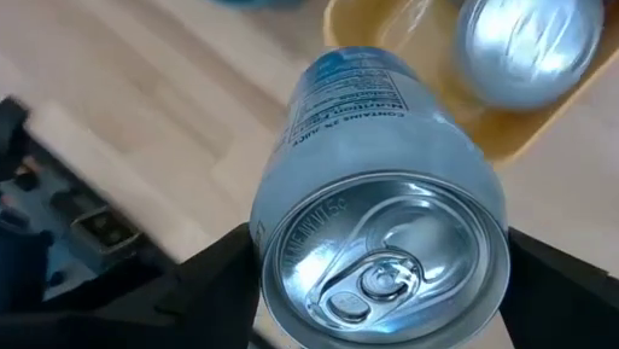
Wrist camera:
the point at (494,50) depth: 17.1 cm
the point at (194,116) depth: 35.7 cm
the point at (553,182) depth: 28.4 cm
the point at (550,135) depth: 27.8 cm
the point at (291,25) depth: 31.7 cm
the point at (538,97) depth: 17.1 cm
